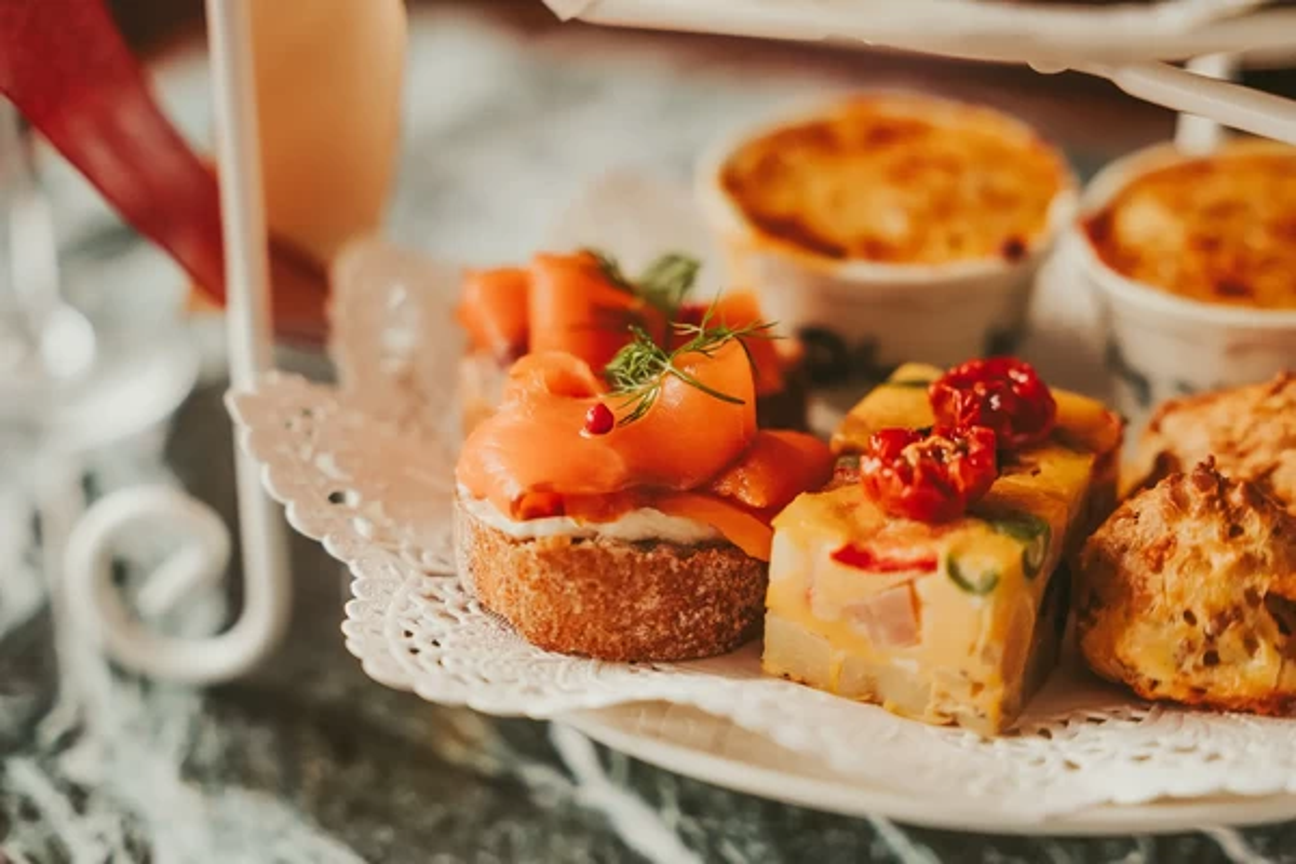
At its longest, the toasted bread round located at (614, 592) measures roughly 4.8 centimetres.
Along the camera's viewing axis, the smoked salmon slice located at (616, 454) is 34.9 centimetres out.
A grasp on the white ceramic ramekin located at (878, 292) requires a jaw opening of about 6.5 centimetres.
The length of the dill sprig located at (662, 363) is about 2.8 centimetres.
